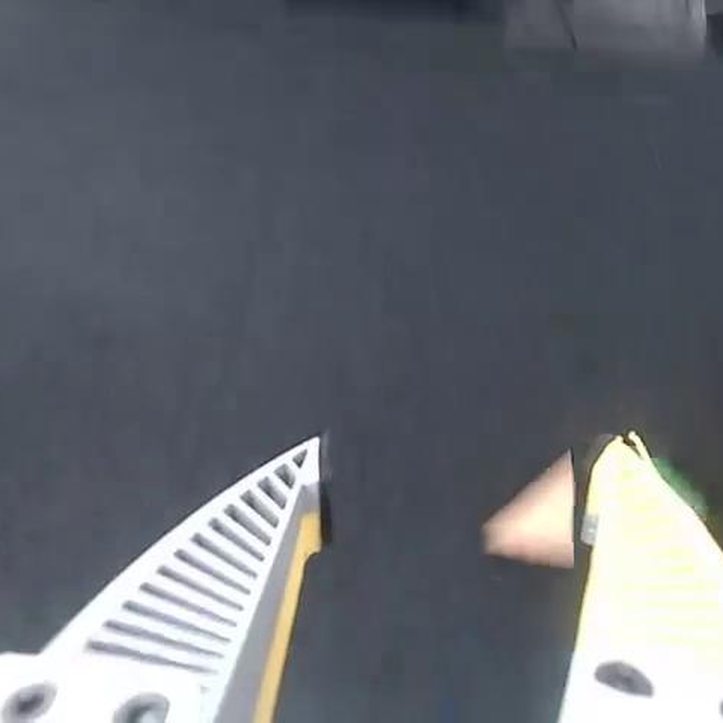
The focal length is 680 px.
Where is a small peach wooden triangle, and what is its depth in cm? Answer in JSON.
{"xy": [529, 530], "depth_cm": 28.1}
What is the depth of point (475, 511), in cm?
28.3
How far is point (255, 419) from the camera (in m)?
0.29
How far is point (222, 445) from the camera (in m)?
0.29
